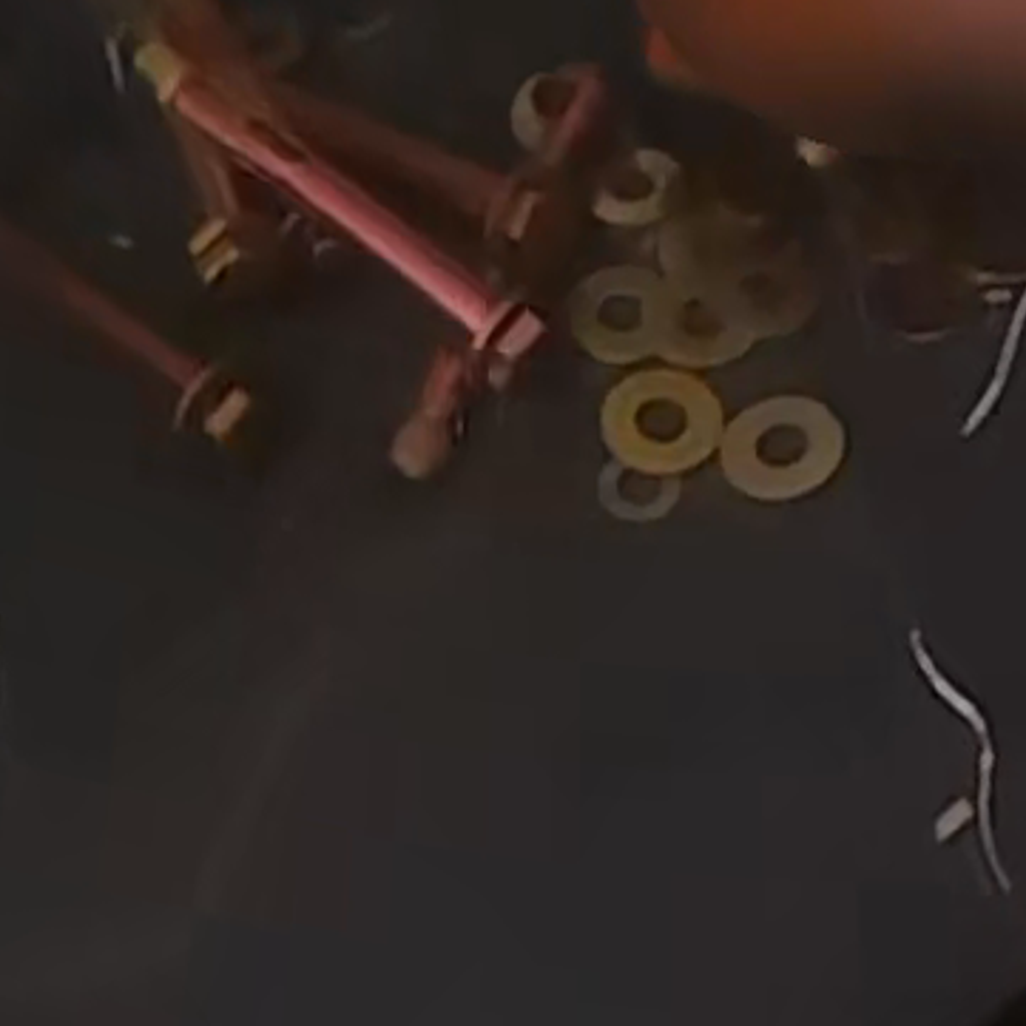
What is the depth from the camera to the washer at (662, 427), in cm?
36.6
